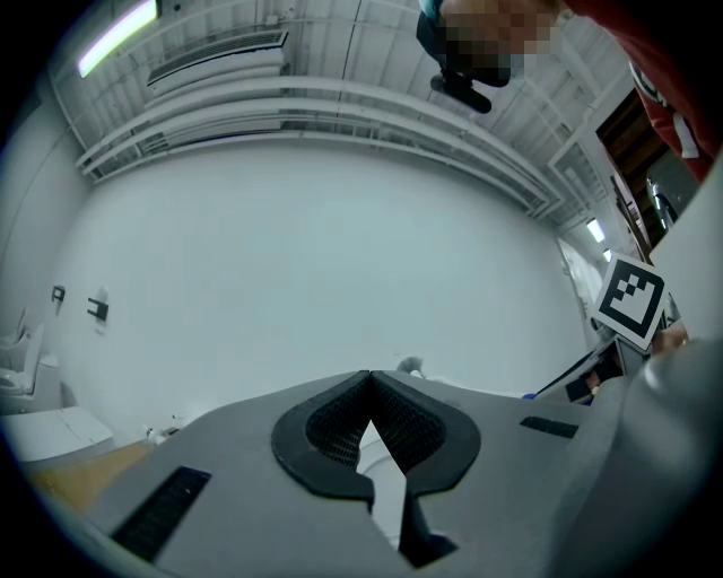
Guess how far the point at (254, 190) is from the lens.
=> Its depth is about 824 mm.
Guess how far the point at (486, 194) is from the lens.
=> Its depth is about 1374 mm.
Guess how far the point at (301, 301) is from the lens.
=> Its depth is about 665 mm.
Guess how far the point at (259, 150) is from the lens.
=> Its depth is about 966 mm.
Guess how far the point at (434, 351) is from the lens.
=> Its depth is about 701 mm.
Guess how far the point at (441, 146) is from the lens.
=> Its depth is about 1133 mm.
